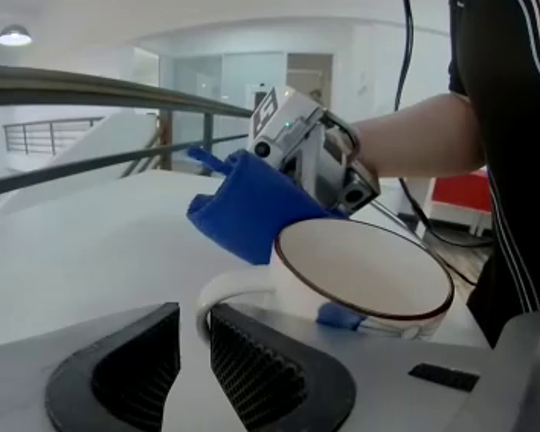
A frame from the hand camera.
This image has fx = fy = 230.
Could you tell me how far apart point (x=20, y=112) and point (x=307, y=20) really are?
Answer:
7.03 m
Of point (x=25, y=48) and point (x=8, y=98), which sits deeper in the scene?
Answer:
Point (x=25, y=48)
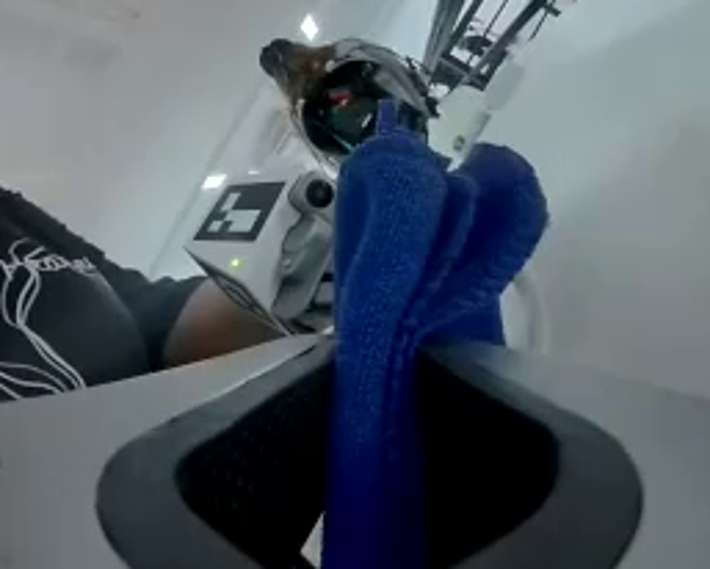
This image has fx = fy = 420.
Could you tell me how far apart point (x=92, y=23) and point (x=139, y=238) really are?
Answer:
2.25 m
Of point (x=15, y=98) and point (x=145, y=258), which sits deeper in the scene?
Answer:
Point (x=145, y=258)
